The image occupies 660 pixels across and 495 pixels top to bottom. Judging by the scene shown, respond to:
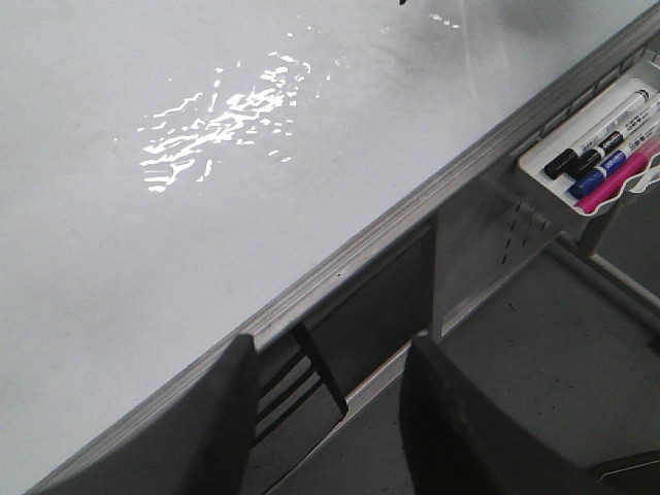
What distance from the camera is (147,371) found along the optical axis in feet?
0.87

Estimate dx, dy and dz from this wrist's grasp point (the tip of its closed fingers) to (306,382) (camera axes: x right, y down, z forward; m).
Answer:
(-0.021, 0.106, 0.342)

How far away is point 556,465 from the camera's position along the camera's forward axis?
0.226 feet

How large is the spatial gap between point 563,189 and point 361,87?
287mm

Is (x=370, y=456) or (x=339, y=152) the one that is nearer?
(x=339, y=152)

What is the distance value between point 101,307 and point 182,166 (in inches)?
3.14

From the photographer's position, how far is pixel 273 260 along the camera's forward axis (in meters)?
0.28

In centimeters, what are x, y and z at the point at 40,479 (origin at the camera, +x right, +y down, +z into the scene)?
(-14.2, 12.4, 25.2)

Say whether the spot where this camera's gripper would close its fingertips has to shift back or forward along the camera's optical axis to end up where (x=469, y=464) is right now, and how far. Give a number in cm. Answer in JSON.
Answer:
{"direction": "back", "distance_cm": 4.6}

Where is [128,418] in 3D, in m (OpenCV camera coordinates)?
(-0.104, 0.098, 0.264)

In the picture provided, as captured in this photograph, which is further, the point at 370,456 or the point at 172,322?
the point at 370,456

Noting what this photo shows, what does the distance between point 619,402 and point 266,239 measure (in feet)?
3.25

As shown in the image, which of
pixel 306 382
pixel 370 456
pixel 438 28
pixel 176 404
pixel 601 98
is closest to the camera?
pixel 176 404

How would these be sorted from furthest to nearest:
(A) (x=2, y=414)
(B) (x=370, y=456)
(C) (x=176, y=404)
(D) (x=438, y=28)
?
(B) (x=370, y=456) > (D) (x=438, y=28) > (A) (x=2, y=414) > (C) (x=176, y=404)

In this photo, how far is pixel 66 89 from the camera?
0.23 m

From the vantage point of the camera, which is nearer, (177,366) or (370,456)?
(177,366)

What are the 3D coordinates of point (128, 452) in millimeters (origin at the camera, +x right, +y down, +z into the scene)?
(-27, 30, 68)

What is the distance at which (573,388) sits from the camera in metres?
1.02

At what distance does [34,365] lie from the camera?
243 millimetres

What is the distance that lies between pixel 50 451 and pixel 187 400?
22.0 cm

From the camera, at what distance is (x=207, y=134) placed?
26.0 centimetres

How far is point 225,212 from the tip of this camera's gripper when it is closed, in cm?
16.8

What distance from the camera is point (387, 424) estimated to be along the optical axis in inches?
40.48

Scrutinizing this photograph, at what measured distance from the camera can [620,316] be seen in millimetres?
1091

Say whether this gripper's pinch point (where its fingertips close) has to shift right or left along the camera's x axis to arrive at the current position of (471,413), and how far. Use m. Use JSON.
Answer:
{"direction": "right", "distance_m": 0.023}

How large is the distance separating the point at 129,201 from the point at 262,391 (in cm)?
22.1

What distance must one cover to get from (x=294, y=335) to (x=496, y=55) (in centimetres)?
24.8
